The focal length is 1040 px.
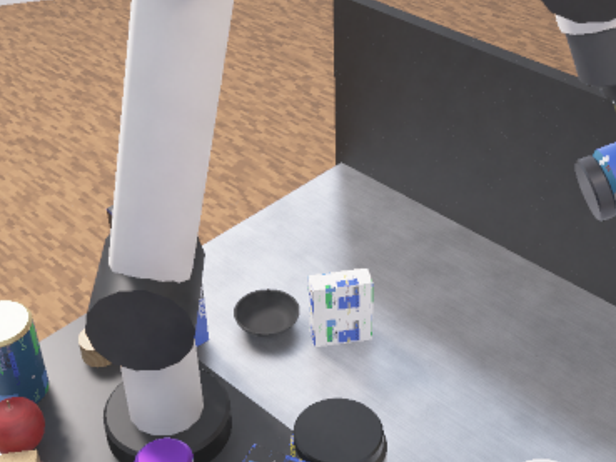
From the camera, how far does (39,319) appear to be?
2.389 metres

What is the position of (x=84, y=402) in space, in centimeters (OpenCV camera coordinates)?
(-25.3, 19.5, 116.4)

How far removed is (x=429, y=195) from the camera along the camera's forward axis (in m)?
1.421

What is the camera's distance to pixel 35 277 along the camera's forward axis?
2508 millimetres

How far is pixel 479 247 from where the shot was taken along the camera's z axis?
136.5 centimetres

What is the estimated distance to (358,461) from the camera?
3.011 ft

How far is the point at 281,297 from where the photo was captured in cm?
127.4

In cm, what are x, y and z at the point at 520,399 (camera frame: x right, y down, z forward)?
(23.1, 18.4, 115.6)

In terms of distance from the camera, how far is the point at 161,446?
3.082ft

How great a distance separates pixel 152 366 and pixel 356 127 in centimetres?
59.1

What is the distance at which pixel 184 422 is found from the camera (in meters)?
1.077

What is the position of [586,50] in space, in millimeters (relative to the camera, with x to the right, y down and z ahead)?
(223, -145, 848)

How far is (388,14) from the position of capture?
131.8 cm
